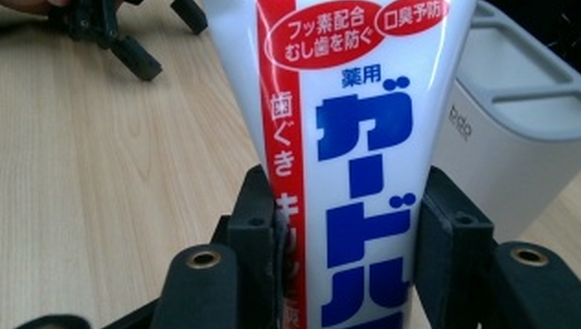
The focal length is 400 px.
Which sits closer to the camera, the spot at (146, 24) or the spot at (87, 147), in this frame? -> The spot at (87, 147)
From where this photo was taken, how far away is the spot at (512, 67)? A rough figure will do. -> 260 millimetres
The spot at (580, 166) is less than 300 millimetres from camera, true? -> Yes
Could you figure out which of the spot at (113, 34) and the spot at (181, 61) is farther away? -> The spot at (181, 61)
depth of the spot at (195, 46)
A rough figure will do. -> 417 millimetres
